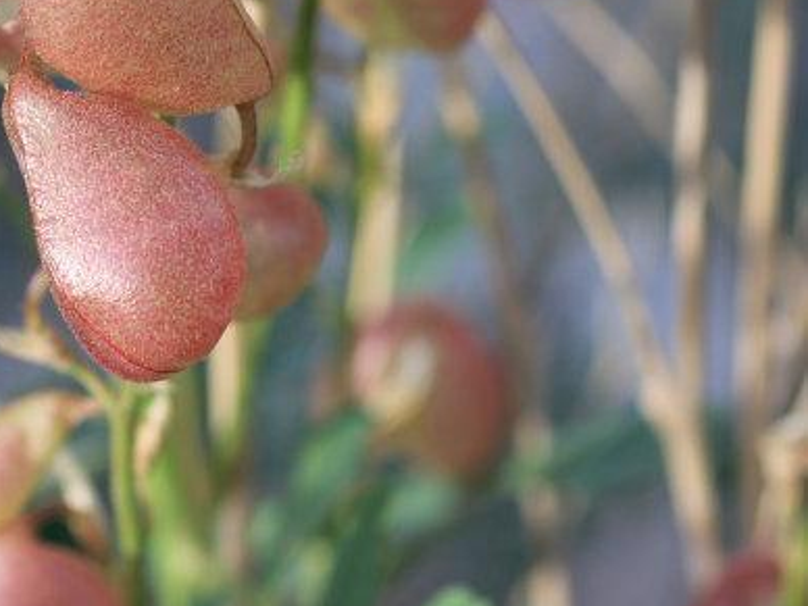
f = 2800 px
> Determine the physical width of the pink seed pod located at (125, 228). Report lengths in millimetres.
Best guess: 15 millimeters.
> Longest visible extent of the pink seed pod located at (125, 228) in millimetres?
Roughly 26 millimeters.
